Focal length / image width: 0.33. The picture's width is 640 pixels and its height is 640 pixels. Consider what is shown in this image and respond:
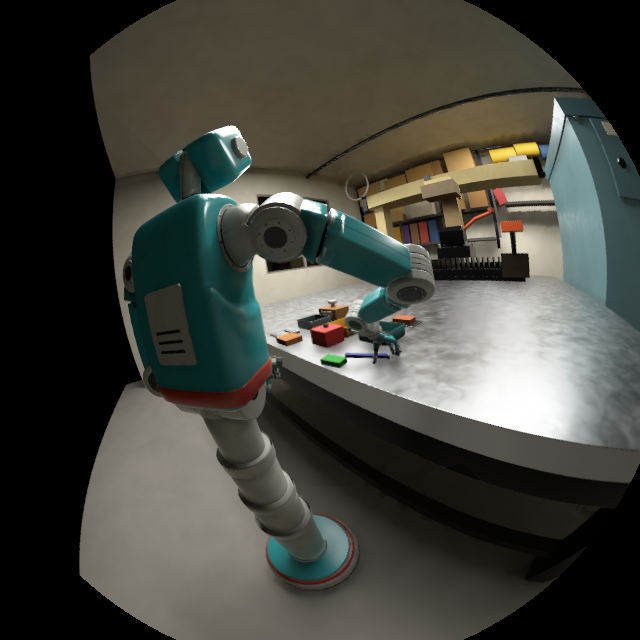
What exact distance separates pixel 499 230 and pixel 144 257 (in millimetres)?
4286

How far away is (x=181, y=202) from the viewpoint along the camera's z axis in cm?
19.8

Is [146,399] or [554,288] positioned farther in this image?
[146,399]

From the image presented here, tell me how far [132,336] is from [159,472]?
7.146 feet

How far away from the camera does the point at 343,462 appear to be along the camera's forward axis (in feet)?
2.940

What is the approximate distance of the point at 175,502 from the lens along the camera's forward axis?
73.6 centimetres

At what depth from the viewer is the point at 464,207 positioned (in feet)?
9.253

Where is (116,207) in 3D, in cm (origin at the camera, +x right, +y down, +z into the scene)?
(-303.7, -167.9, 176.5)

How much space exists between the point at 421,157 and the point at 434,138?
797 mm

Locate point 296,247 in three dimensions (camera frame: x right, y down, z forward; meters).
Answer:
(-0.029, -0.090, 0.250)

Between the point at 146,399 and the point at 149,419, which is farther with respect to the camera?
the point at 146,399

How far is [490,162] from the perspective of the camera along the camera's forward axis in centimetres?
223.0

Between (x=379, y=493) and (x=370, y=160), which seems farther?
(x=370, y=160)

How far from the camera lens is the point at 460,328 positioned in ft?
2.282

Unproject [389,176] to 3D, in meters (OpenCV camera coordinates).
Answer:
(1.567, -3.236, 3.826)

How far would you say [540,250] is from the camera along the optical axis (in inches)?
82.48

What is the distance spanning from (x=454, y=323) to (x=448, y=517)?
0.804 metres

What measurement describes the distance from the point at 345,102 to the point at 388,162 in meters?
2.182

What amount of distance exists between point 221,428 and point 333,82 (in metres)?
2.965

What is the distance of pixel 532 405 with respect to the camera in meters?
0.229

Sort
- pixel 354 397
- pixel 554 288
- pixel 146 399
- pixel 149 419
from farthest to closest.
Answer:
pixel 146 399, pixel 149 419, pixel 554 288, pixel 354 397

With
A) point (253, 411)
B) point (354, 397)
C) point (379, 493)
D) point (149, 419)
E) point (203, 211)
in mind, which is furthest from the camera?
point (149, 419)

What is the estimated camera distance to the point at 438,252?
2.247 meters
